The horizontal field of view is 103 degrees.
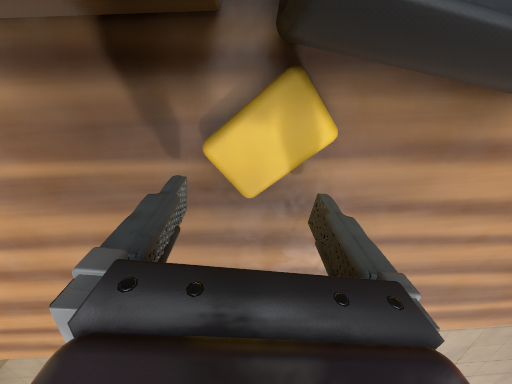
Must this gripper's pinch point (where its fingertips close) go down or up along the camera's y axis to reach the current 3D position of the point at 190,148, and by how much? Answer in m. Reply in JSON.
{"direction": "up", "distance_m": 0.043}

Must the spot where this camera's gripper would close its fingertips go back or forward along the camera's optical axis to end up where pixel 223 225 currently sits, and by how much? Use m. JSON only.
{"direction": "forward", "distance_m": 0.050}

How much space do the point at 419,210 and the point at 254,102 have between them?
0.196 metres

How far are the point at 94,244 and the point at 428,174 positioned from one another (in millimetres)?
332

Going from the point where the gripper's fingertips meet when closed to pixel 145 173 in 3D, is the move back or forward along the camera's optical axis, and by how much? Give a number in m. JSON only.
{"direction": "forward", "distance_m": 0.021}

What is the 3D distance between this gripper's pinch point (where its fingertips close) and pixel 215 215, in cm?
5.9

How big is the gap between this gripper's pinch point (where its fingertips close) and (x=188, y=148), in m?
0.068

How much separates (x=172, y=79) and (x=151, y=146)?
0.177ft

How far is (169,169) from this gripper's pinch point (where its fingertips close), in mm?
78

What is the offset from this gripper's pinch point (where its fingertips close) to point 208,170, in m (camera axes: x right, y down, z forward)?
(-0.038, -0.026, 0.022)

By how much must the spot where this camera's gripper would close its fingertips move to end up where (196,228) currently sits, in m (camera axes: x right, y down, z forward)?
(-0.057, 0.030, 0.050)

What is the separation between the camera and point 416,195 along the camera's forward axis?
0.196 meters

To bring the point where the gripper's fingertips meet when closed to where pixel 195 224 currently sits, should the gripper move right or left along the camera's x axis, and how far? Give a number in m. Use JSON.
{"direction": "left", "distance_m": 0.057}

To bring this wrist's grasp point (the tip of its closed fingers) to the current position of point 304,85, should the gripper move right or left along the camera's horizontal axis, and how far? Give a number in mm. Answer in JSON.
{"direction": "right", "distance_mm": 34}

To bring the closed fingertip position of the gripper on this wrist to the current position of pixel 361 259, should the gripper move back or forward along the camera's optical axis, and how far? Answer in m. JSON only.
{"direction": "back", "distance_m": 0.059}

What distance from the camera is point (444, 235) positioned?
222 millimetres

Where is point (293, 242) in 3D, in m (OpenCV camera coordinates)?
(0.040, 0.054, 0.218)

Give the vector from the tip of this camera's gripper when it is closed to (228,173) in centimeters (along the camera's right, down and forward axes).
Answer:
(-1.8, -2.1, 0.2)

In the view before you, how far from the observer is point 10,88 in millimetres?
141

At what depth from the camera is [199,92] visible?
0.148 metres
